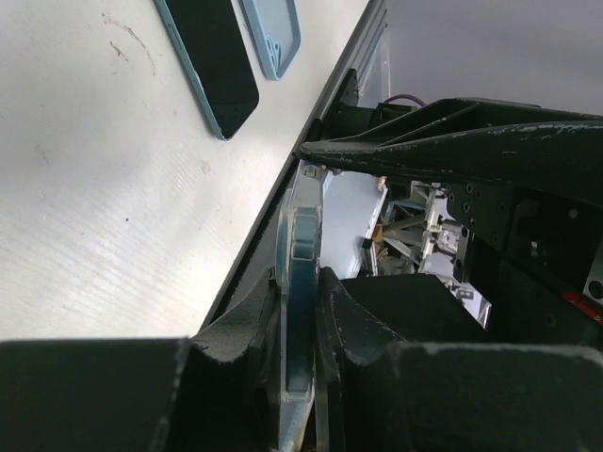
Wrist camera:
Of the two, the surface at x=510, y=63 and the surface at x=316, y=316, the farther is the surface at x=510, y=63.
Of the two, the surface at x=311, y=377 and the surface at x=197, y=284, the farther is the surface at x=197, y=284.
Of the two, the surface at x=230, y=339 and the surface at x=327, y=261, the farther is the surface at x=327, y=261.
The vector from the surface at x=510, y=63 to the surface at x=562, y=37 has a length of 0.083 m.
